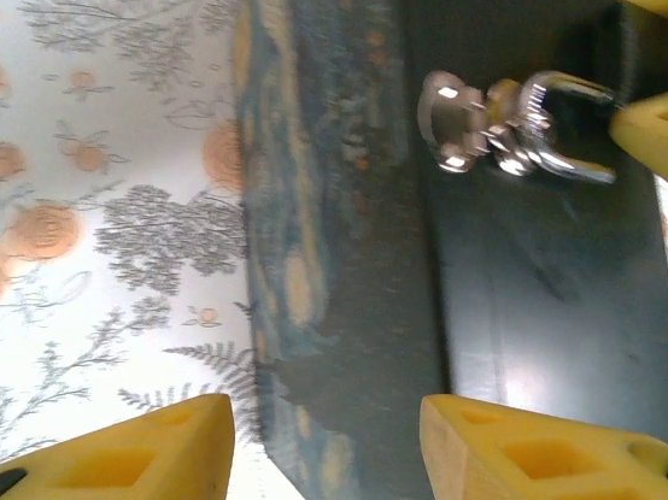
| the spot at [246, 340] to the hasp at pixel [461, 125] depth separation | 0.157 m |
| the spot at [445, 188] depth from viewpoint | 0.106 m |
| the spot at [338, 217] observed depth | 0.143 m |
